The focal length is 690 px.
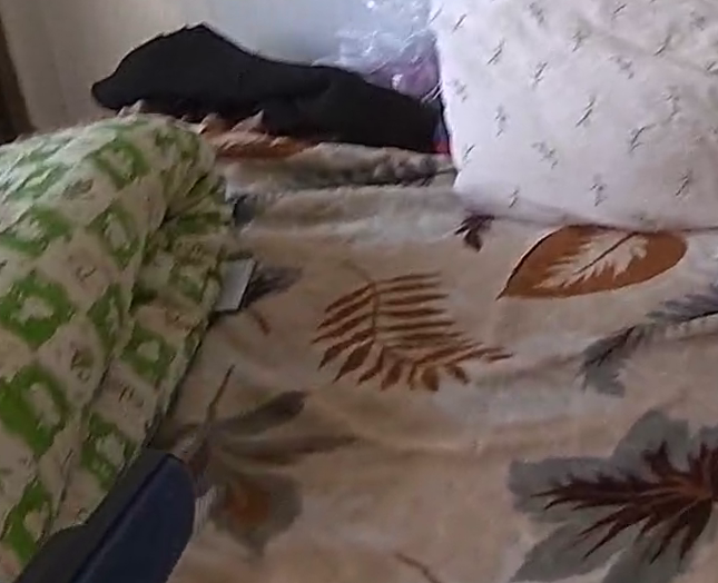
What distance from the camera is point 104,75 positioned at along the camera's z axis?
1121 mm

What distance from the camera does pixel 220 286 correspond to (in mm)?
574

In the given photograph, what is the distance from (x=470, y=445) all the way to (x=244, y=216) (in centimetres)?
34.9

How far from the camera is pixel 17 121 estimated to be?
1084mm

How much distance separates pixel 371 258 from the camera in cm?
58.7

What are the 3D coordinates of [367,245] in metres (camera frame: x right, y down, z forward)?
(0.008, -0.040, 0.600)

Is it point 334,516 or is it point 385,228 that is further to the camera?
point 385,228

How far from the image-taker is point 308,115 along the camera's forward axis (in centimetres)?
67.7

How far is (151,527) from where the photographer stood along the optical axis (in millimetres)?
101

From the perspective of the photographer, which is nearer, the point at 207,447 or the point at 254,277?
the point at 207,447

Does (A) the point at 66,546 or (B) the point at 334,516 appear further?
(B) the point at 334,516

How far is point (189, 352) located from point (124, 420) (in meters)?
0.100

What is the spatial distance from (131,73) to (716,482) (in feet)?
2.552

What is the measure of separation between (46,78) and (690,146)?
1.088m

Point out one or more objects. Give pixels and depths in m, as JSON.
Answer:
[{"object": "white patterned pillow", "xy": [641, 80], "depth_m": 0.522}, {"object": "leaf-print bedspread", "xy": [441, 561], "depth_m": 0.334}, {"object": "green-and-white rolled blanket", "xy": [40, 336], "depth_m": 0.318}]

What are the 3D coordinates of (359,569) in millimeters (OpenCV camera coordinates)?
(-4, 144, 336)

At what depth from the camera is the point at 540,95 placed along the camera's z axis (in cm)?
56.5

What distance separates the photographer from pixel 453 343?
47.5 cm
